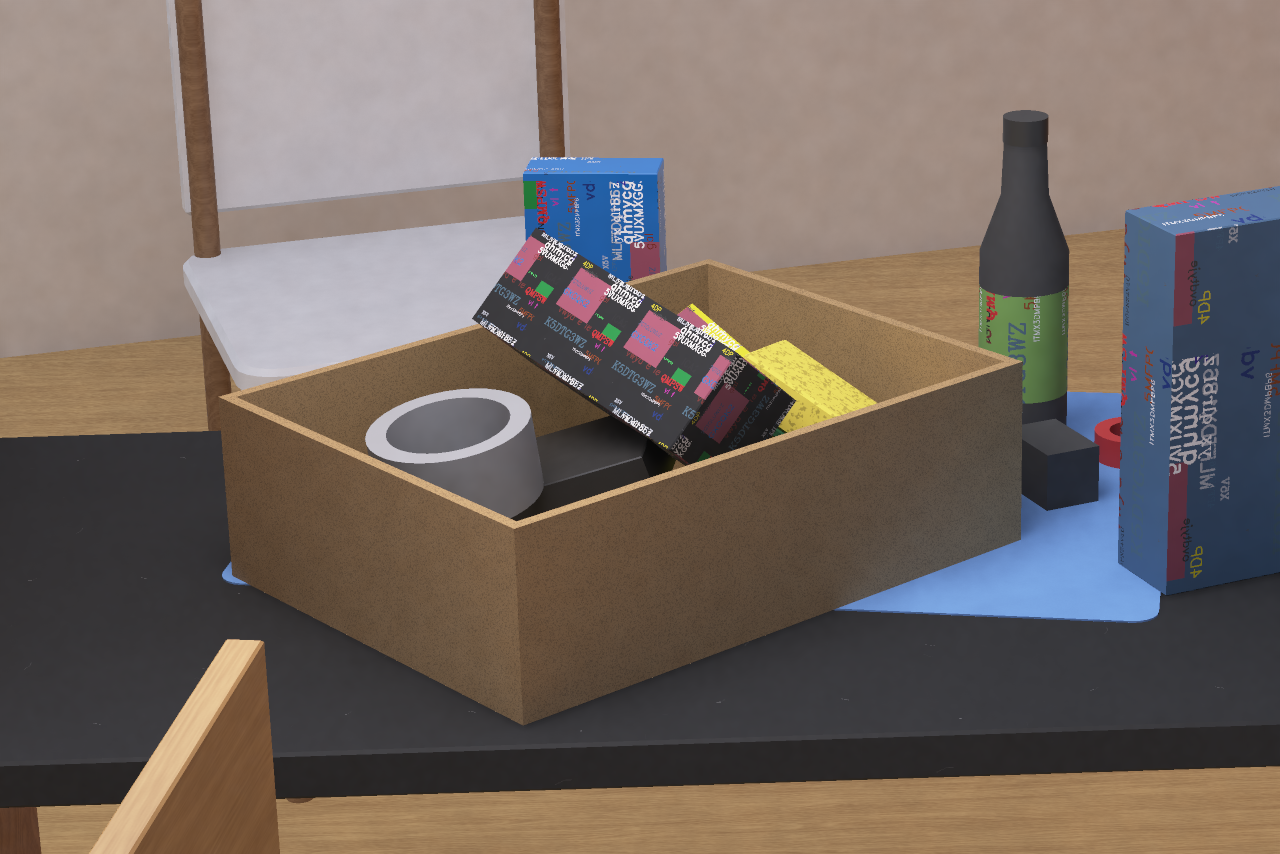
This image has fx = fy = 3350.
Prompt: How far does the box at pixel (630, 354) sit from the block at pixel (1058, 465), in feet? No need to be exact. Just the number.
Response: 1

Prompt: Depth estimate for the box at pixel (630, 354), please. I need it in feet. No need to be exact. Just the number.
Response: 7

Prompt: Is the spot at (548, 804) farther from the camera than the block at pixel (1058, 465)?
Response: Yes

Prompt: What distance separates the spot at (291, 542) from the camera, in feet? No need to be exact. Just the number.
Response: 7

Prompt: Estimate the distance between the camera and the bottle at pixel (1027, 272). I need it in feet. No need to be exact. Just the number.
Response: 7

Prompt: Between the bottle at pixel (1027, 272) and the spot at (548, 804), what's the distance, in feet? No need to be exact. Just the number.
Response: 4

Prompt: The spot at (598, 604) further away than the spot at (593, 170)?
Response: No

